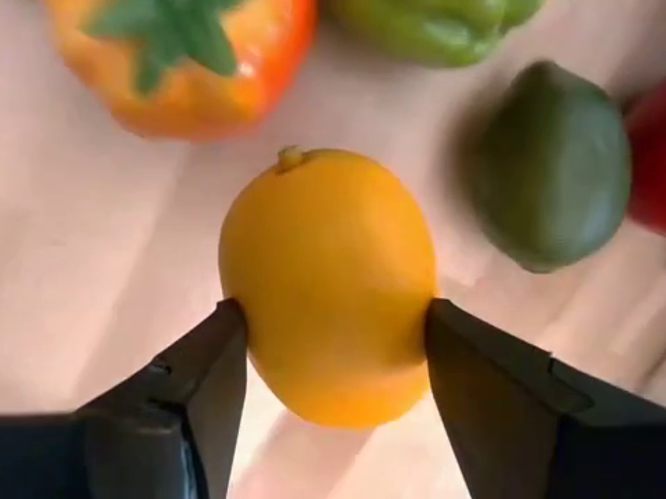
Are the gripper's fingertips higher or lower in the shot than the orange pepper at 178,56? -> lower
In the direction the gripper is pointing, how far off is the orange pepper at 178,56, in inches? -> approximately 1.2 inches
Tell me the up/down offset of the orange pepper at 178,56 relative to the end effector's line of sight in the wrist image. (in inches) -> up by 2.4 inches
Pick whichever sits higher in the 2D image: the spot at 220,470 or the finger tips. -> the finger tips
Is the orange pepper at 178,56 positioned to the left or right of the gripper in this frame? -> left
